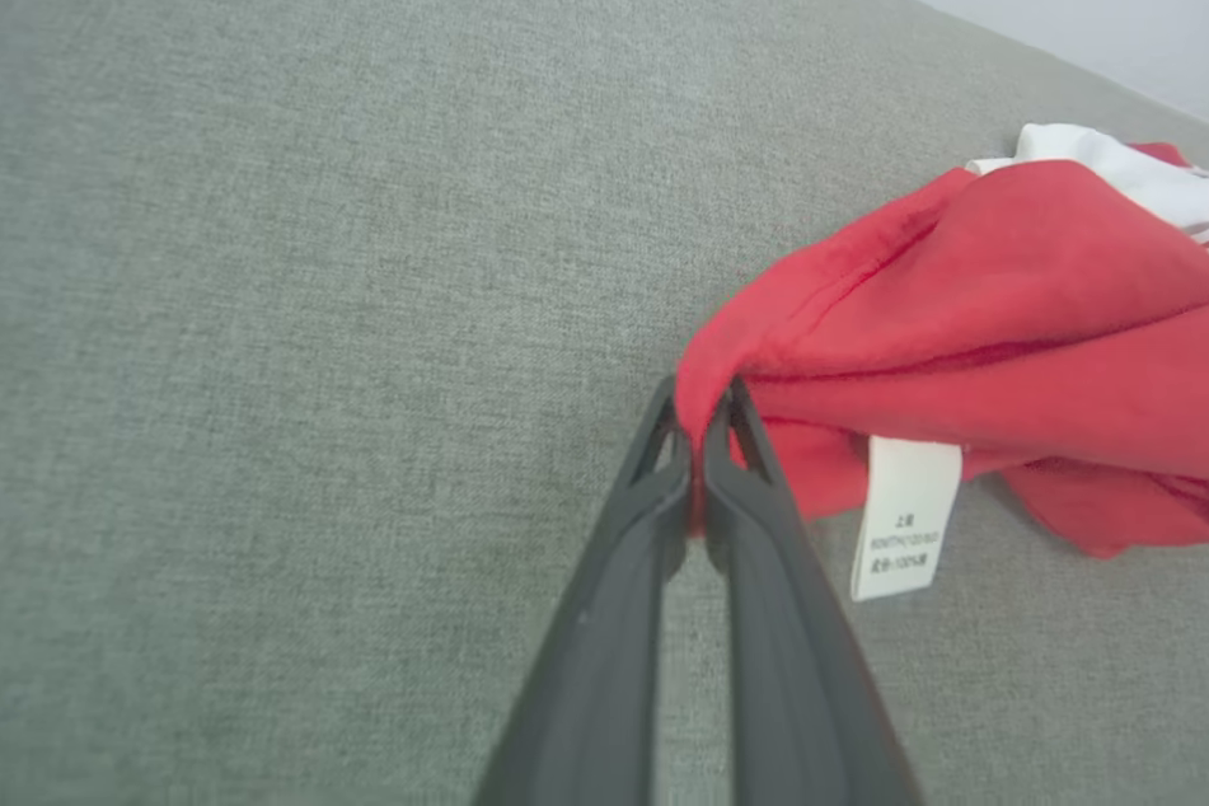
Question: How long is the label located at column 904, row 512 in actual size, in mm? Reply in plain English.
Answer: The longest measurement of the label located at column 904, row 512 is around 34 mm.

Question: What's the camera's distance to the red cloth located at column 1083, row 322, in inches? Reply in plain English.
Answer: The distance from the camera to the red cloth located at column 1083, row 322 is 6.2 in.

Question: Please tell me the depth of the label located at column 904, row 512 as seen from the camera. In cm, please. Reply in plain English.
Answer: From where the picture was taken, the label located at column 904, row 512 is about 13.3 cm away.

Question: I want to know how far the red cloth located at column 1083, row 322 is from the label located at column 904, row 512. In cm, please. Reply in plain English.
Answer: The red cloth located at column 1083, row 322 and the label located at column 904, row 512 are 7.4 cm apart.

